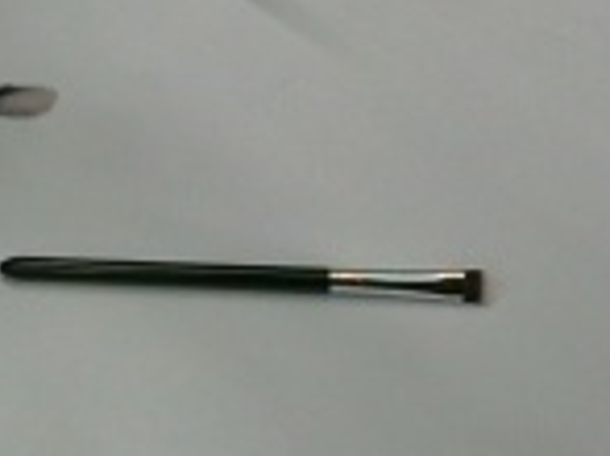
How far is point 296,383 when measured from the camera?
264 millimetres

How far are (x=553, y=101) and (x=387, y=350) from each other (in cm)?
12.1

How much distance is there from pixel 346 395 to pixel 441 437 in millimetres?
28

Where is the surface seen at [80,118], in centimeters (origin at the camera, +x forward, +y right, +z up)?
(31.5, -8.1, 3.9)

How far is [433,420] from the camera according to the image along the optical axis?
0.855 ft

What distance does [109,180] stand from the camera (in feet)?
0.985

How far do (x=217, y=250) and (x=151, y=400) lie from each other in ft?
0.176

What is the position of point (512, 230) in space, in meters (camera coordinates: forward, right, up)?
(0.300, 0.065, 0.000)

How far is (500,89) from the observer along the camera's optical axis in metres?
0.335

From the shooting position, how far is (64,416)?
252mm

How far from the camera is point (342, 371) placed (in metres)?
0.267

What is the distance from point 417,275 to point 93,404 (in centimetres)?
10.3

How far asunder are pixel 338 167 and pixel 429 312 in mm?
60

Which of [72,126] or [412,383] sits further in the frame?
[72,126]

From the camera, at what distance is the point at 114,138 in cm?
31.0

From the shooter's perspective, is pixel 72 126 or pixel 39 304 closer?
pixel 39 304

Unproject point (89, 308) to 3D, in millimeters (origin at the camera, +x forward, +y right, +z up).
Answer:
(272, -66, -24)

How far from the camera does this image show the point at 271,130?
0.318 metres

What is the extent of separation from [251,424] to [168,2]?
178mm

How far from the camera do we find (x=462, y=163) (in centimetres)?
31.4
